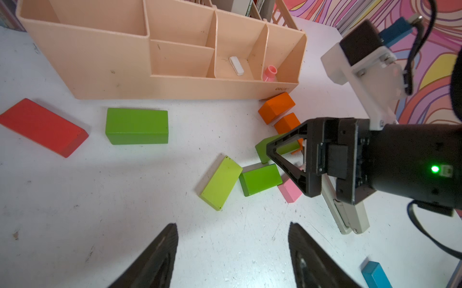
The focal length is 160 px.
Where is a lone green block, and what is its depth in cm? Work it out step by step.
Position in the image: (136, 126)
Edges: (137, 109), (137, 144)
Apparent size = 144 − 109 = 35 px
True size ≈ 3.8 cm
Distance = focal length × true size / apparent size = 160 × 3.8 / 35 = 17.4 cm
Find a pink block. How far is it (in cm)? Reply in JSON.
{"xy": [290, 191], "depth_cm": 23.5}
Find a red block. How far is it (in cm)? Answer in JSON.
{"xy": [42, 127], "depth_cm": 15.6}
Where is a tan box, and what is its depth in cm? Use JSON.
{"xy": [100, 63], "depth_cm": 15.4}
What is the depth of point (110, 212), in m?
0.162
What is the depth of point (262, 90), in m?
0.273
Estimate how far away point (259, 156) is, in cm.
25.2
